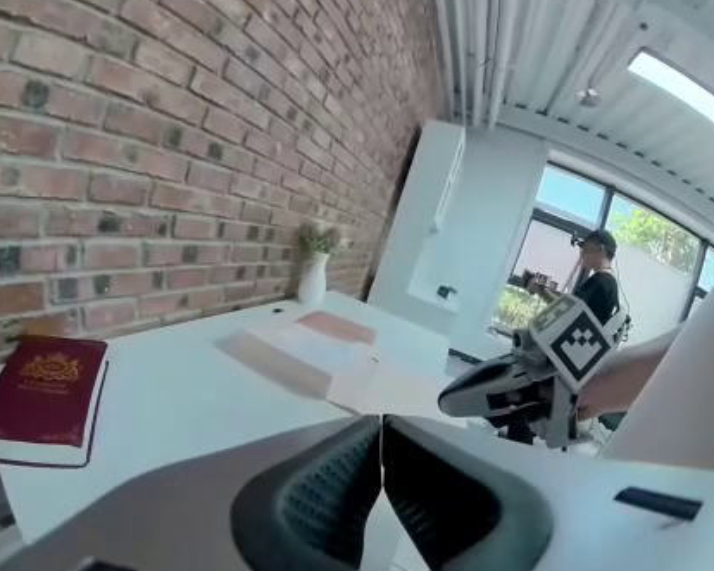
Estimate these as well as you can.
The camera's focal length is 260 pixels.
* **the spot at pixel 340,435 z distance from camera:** 9.0 centimeters
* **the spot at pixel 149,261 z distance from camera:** 48.5 centimeters
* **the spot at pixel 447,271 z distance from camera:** 289.1 centimeters
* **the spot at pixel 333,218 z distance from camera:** 115.6 centimeters
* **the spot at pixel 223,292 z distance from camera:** 71.6 centimeters
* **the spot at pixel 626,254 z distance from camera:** 242.1 centimeters
